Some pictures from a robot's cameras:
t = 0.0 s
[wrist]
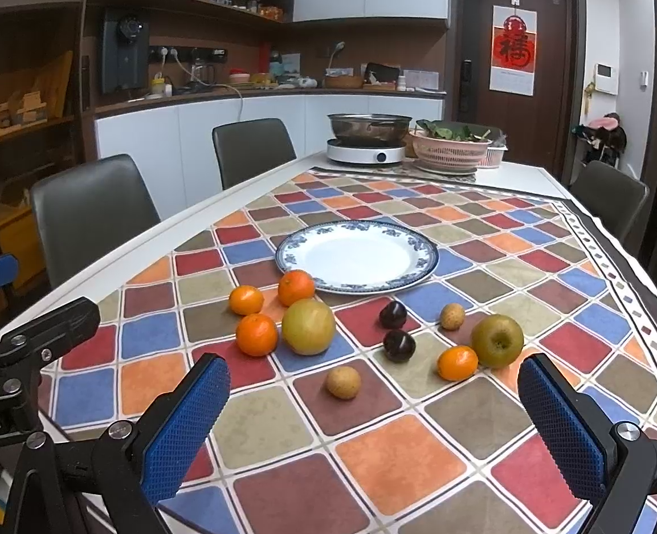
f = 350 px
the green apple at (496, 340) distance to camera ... 267 mm
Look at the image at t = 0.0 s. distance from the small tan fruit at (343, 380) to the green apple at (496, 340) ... 133 mm
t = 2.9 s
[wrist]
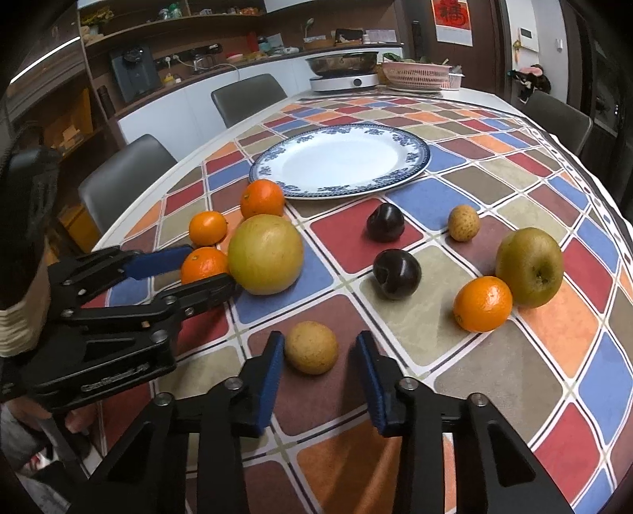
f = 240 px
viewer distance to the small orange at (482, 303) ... 102 mm
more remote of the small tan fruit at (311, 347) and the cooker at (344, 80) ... the cooker
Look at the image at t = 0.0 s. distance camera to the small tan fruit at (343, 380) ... 257 mm
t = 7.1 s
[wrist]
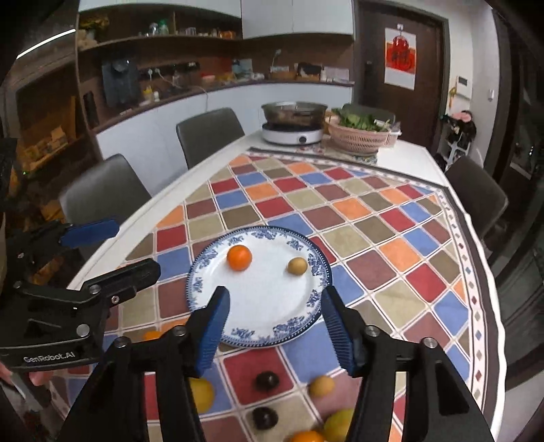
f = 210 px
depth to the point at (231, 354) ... 227 mm
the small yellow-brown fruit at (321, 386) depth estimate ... 176 mm
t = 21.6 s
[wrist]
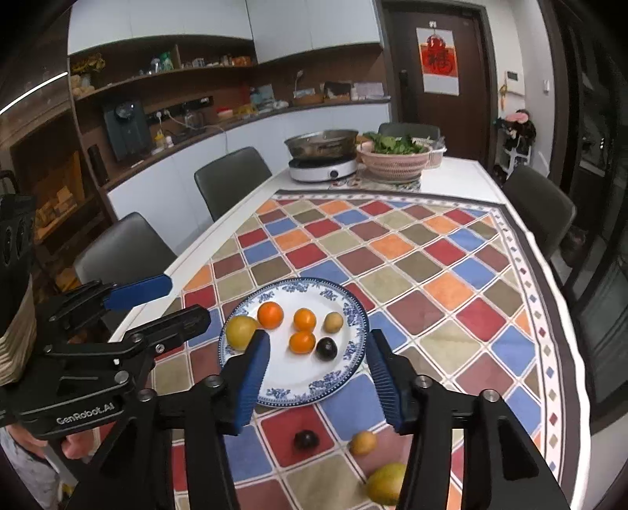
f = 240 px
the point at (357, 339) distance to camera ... 304 mm
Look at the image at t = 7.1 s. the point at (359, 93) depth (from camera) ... 1607 mm
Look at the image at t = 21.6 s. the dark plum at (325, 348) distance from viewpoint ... 289 mm
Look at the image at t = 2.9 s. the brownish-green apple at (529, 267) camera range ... 95 mm
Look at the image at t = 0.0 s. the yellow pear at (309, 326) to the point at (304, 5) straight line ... 2345 mm
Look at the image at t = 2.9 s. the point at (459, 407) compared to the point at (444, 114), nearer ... the point at (459, 407)
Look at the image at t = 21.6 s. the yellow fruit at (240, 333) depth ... 303 mm
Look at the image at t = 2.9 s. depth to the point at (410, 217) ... 187 mm
